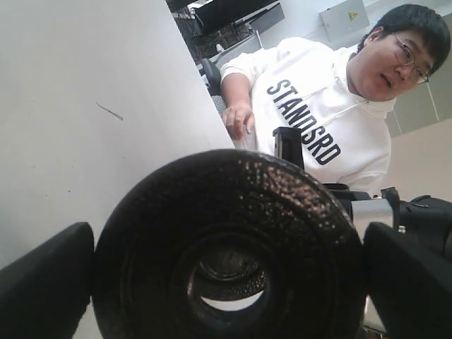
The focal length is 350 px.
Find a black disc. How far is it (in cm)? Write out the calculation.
Position in the image: (248, 204)
Edge pixels: (97, 244), (361, 244)
Apparent span = 361 − 97 = 264 px
True span ≈ 8.3 cm
Depth = focal length × true span / apparent span = 350 × 8.3 / 264 = 11.0 cm
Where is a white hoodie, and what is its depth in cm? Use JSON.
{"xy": [297, 77], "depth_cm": 89.4}
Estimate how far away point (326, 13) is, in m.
3.94
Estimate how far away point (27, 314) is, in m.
0.08
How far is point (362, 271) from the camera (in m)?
0.11
